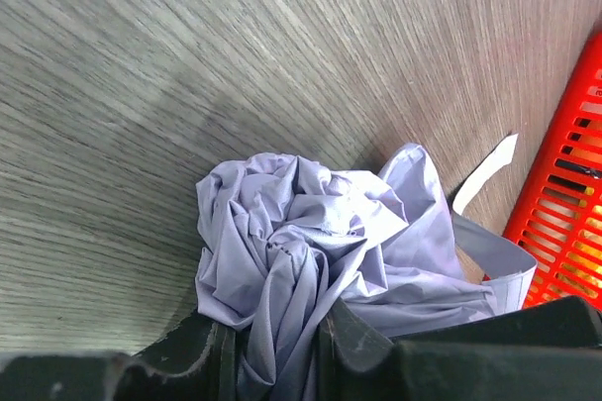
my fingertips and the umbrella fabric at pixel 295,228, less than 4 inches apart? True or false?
True.
